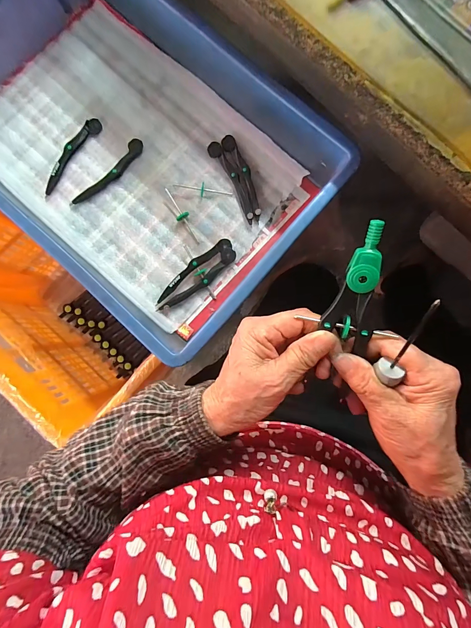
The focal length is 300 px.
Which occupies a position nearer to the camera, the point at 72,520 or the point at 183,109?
the point at 72,520

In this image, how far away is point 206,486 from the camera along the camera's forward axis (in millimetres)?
227

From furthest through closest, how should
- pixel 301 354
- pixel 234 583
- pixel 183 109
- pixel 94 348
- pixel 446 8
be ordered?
pixel 94 348
pixel 183 109
pixel 446 8
pixel 301 354
pixel 234 583

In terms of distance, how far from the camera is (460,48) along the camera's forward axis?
0.788ft

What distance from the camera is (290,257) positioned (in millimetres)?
485

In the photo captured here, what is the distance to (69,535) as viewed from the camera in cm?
24.1

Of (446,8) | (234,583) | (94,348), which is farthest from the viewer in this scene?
(94,348)

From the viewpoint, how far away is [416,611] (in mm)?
164

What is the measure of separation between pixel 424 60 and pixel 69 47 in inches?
16.83

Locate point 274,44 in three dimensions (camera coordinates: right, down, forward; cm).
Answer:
(3.7, -25.8, 28.6)

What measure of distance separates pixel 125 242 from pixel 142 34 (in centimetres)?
27.5

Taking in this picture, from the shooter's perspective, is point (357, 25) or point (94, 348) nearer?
point (357, 25)

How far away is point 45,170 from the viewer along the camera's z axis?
37.6 centimetres

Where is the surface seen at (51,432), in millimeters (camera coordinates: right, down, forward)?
(-228, 146, 369)

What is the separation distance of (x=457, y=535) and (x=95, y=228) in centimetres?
45.5

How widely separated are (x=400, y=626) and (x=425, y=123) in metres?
0.329

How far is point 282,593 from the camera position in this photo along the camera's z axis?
168 millimetres

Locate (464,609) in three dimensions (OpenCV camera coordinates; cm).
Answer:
(13.8, 17.8, 17.9)

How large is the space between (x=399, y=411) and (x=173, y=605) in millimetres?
175

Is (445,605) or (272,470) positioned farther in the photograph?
(272,470)

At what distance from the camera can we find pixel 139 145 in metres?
0.375

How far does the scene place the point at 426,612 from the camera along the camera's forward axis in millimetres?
165
